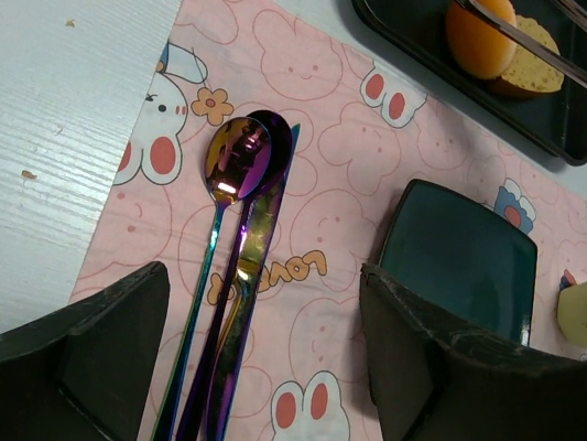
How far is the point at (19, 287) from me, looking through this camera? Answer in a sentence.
The point at (19, 287) lies at roughly 8.3 inches from the camera.
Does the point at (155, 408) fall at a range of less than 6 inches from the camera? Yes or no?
no
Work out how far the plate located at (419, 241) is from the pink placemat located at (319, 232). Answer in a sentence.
The pink placemat located at (319, 232) lies at a distance from the plate located at (419, 241) of about 3.2 inches.
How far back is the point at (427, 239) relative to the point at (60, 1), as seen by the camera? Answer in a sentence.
Along the optical axis, the point at (427, 239) is offset behind the point at (60, 1) by 4.0 inches.
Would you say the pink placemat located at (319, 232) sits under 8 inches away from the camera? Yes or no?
no
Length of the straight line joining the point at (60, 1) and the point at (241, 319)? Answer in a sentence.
The point at (60, 1) and the point at (241, 319) sit about 8.3 inches from each other.
